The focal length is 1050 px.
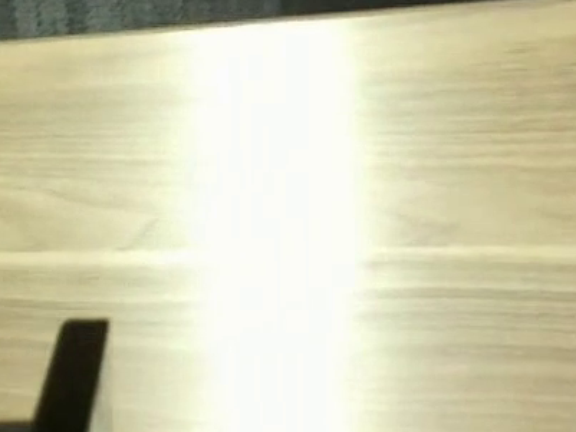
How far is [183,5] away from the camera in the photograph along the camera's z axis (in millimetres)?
1207

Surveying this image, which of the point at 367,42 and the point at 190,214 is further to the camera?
the point at 190,214

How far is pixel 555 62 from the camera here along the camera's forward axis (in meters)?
0.46

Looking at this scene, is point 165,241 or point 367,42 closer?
point 367,42

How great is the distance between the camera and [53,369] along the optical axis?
0.14 metres

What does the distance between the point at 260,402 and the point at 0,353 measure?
141 millimetres

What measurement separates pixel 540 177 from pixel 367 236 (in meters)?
0.08

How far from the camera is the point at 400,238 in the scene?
487 millimetres

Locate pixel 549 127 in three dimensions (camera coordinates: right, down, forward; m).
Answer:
(0.111, -0.038, 0.463)

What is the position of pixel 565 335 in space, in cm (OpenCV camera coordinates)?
(12.2, 5.3, 47.9)

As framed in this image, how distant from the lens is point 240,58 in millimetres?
487

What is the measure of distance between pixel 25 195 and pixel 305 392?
0.17 meters

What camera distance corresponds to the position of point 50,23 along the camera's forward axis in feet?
4.10

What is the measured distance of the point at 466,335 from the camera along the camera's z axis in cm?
48.9

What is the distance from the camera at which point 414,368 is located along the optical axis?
49.7cm

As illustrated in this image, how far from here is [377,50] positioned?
473mm

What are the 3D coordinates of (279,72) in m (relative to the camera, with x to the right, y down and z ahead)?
(-0.005, -0.066, 0.484)

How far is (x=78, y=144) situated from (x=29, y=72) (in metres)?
0.04

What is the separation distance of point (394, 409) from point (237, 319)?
8.5cm

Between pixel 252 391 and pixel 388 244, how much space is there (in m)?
0.10
